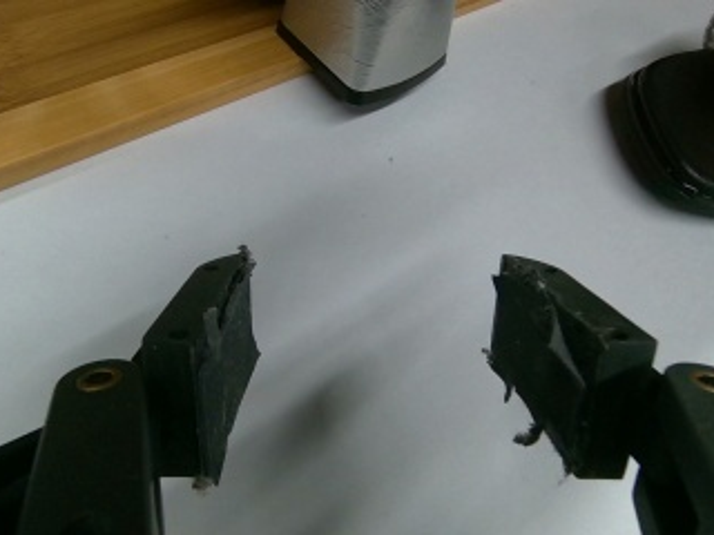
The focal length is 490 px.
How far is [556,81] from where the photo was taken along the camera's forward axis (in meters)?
0.222

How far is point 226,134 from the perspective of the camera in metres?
0.174

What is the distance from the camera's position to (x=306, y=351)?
14.6cm

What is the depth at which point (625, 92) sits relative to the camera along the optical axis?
0.211m

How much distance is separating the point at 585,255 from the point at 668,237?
0.040 meters

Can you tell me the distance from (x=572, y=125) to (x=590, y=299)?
15.4 cm

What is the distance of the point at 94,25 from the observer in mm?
177

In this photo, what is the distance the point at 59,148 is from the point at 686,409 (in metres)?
0.171

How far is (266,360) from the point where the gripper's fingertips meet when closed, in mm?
47

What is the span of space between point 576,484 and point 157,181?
163 millimetres

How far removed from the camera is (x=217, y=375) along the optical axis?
3.00 inches

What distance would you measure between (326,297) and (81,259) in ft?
0.250

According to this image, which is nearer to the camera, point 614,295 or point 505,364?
point 505,364

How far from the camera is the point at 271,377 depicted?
0.141 m

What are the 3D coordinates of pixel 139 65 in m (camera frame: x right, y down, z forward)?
(-0.080, -0.074, 0.173)

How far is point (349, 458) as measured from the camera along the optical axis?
13.6cm

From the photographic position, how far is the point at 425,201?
179 mm

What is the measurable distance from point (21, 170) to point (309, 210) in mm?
92

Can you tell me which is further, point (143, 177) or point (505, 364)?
point (143, 177)

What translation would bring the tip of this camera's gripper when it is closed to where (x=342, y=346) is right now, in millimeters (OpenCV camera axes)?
(-9, 17, 35)

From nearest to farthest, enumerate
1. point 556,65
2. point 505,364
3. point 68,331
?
point 505,364
point 68,331
point 556,65

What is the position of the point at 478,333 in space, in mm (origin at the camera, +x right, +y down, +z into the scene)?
(40, 22, 160)

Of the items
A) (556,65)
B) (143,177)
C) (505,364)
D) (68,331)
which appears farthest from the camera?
(556,65)

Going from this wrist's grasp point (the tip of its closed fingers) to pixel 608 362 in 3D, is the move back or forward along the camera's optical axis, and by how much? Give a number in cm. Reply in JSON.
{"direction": "back", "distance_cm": 4.2}

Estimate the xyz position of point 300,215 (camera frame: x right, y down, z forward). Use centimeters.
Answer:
(-2.0, -1.8, 16.6)

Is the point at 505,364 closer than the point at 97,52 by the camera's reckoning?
Yes

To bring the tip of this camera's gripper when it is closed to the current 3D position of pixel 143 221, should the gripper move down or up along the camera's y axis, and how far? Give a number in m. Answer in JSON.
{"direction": "up", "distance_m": 0.022}
